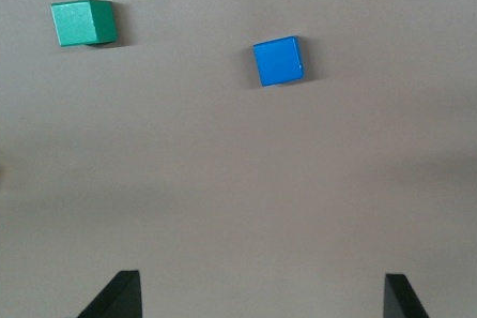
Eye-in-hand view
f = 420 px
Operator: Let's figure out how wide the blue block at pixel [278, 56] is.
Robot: Maybe 2.0 in.
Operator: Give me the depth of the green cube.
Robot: I'd say 19.0 in.
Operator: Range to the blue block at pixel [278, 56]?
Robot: Roughly 18.9 in.
